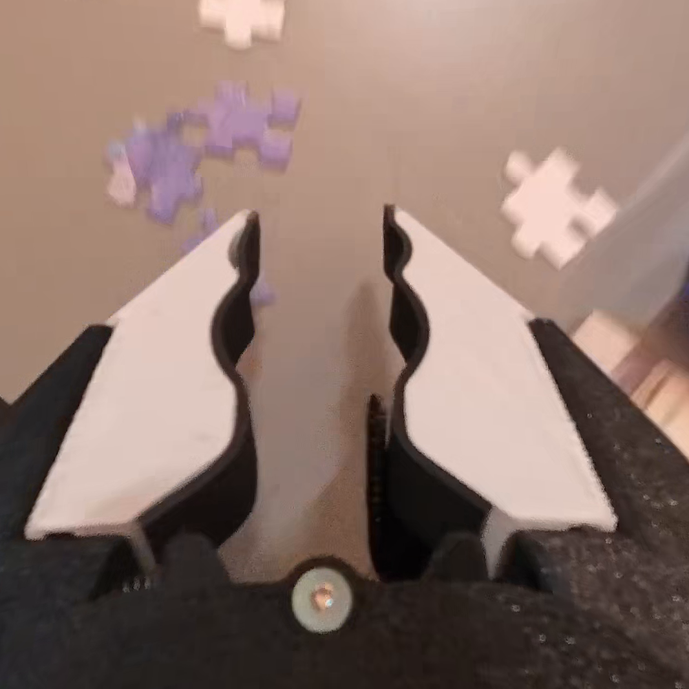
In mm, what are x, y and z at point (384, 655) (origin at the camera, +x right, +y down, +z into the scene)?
(3, 27, 53)

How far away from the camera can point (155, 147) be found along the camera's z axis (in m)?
0.184

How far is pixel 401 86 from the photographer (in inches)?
7.10

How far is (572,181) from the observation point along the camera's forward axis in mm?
186

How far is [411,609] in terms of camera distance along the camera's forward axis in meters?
0.056

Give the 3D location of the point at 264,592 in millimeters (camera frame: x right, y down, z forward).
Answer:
(-8, 24, 57)

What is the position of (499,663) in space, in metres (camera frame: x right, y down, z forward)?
(0.014, 0.028, 0.053)

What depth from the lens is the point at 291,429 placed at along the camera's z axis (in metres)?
0.203

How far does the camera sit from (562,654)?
53 millimetres

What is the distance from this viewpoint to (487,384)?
0.273 ft

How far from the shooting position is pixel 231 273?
0.104m

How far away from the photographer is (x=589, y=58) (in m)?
0.178
